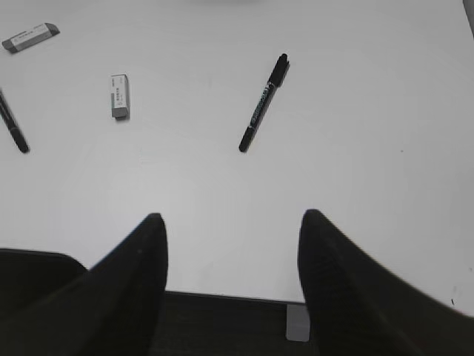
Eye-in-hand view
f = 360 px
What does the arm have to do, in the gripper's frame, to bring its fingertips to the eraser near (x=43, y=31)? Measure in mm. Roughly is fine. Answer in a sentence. Move the gripper 221 millimetres to the left, 36 millimetres up and 369 millimetres forward.
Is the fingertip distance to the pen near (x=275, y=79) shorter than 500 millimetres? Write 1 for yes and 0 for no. 1
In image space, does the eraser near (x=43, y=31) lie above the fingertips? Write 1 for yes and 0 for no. 1.
